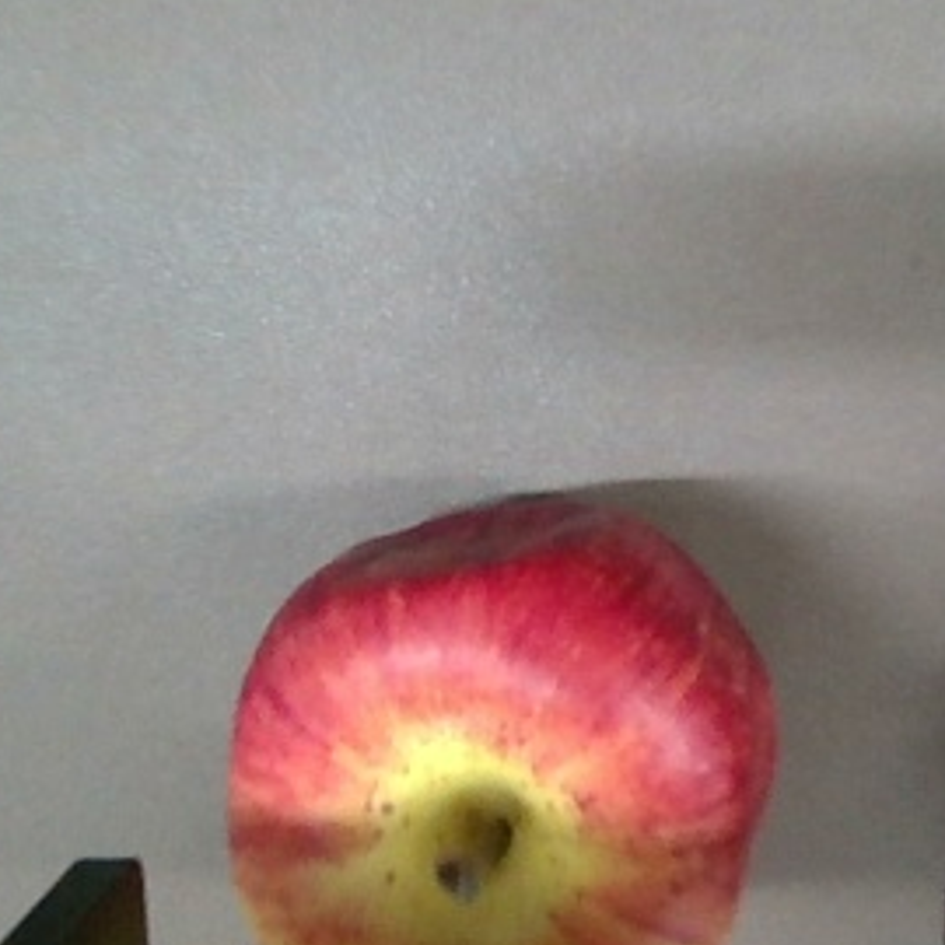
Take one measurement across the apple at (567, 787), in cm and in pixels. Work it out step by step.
True size ~ 6.5 cm
Edges: (229, 787), (768, 787)
Size in the image = 768 - 229 = 539 px
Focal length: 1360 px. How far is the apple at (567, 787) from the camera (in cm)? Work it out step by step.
Depth = focal length * true size / size in the image = 1360 * 6.5 / 539 = 16.4 cm
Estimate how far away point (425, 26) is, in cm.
20.4
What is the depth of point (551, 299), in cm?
20.7
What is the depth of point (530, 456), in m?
0.210
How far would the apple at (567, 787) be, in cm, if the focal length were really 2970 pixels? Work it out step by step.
Depth = focal length * true size / size in the image = 2970 * 6.5 / 539 = 35.8 cm
